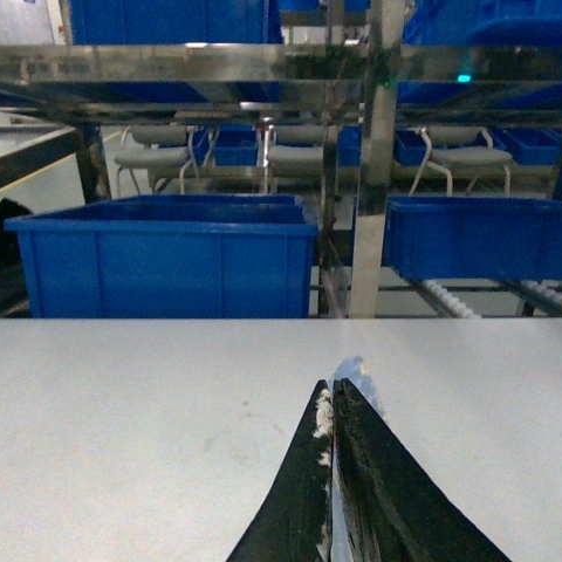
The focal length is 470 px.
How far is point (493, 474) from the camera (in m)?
0.425
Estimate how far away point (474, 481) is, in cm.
41.8
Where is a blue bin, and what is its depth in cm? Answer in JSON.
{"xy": [100, 260], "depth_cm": 70.9}
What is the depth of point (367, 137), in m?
0.585
